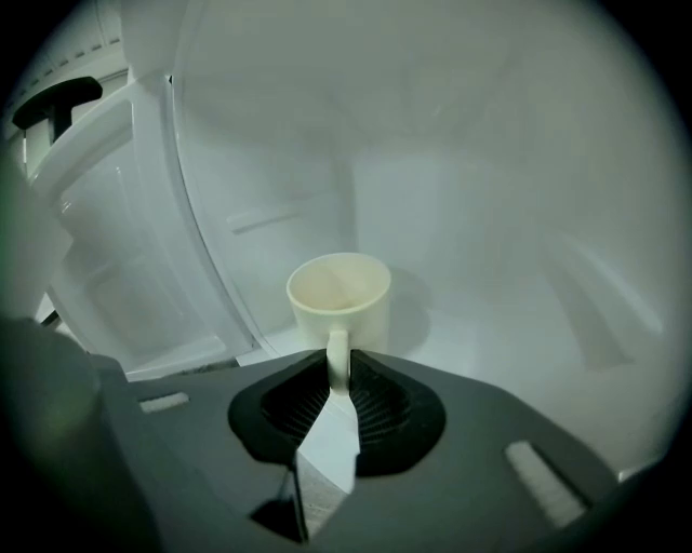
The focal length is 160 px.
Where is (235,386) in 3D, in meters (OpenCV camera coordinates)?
(-0.049, 0.050, 0.057)

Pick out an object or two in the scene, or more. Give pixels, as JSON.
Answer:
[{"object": "cup", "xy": [338, 297]}]

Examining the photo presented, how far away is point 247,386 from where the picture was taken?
2.30 inches

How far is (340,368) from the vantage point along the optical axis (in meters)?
0.10

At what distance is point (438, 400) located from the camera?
0.05 metres

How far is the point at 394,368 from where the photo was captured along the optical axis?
0.261ft

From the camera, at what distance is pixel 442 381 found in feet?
0.21

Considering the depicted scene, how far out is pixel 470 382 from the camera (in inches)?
2.29

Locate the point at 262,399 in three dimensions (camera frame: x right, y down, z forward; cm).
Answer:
(-3.4, 5.1, 5.2)

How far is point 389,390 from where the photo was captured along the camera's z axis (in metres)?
0.07

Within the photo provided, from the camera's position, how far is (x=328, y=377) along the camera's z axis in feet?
0.33
